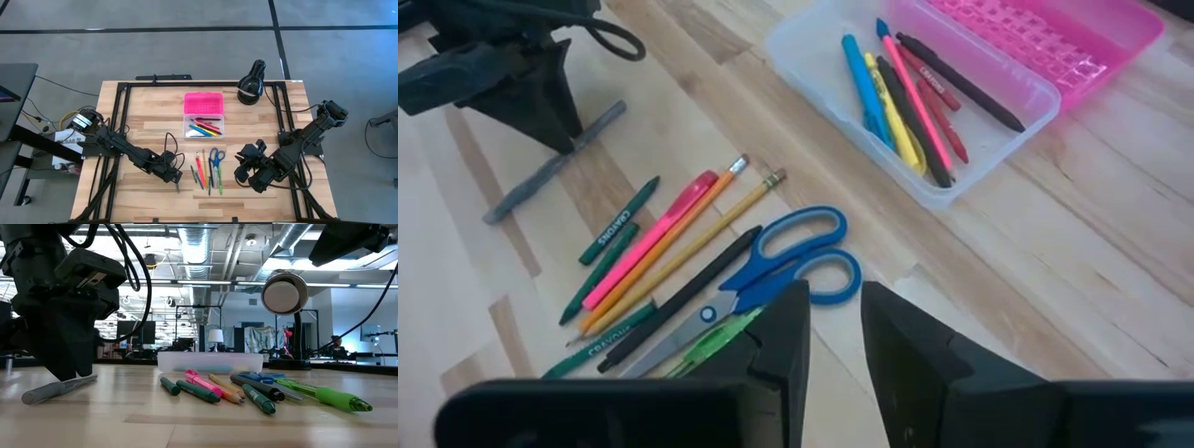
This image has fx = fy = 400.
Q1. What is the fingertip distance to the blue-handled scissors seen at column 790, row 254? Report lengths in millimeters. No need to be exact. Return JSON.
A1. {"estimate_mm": 177}

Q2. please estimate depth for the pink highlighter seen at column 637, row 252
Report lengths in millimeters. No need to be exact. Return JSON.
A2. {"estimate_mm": 297}

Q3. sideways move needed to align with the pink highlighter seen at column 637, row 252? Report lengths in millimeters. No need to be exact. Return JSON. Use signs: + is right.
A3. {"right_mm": -128}

